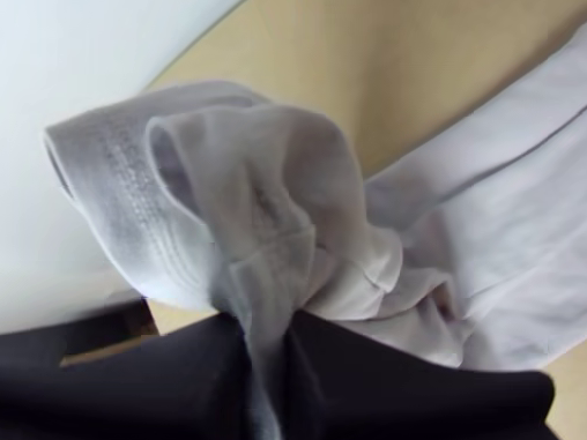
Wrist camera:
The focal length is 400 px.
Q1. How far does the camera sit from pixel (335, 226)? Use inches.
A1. Roughly 5.0 inches from the viewpoint.

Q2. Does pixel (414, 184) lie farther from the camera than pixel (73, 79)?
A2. No

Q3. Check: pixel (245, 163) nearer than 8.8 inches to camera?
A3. Yes

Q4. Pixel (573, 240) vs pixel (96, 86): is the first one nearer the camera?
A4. Yes

